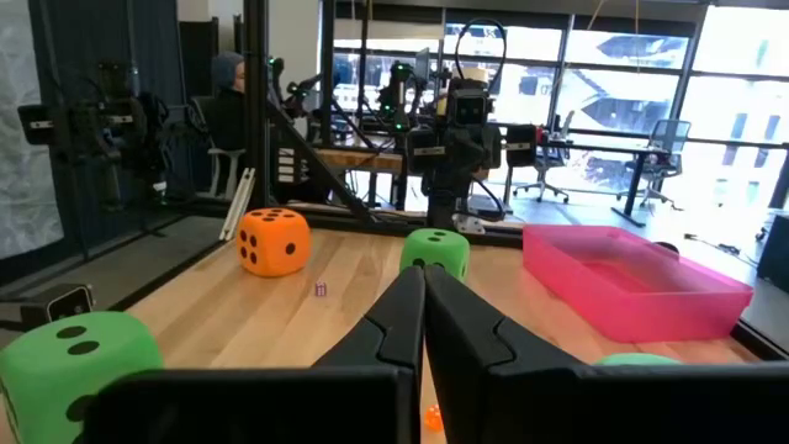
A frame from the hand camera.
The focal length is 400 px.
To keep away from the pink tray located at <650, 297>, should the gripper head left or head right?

Left.

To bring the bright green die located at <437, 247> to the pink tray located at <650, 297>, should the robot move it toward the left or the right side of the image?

Right.

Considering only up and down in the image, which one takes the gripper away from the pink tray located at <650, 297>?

Up.

